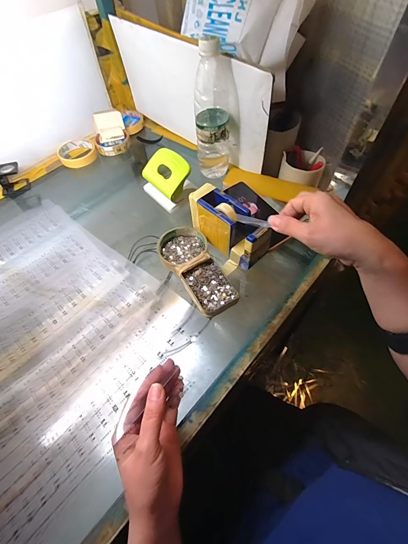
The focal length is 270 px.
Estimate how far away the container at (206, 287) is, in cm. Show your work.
Opposite edges: (195, 265), (224, 310)
Real size ≈ 8.2 cm
Apparent size = √((224 − 195)² + (310 − 265)²) = 54 px
Distance from the camera = focal length × real size ÷ apparent size = 270 × 8.2 ÷ 54 = 41.0 cm
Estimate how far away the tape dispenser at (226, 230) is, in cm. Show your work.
Opposite edges: (190, 193), (258, 261)
Real size ≈ 15.2 cm
Apparent size = √((258 − 190)² + (261 − 193)²) = 96 px
Distance from the camera = focal length × real size ÷ apparent size = 270 × 15.2 ÷ 96 = 42.8 cm
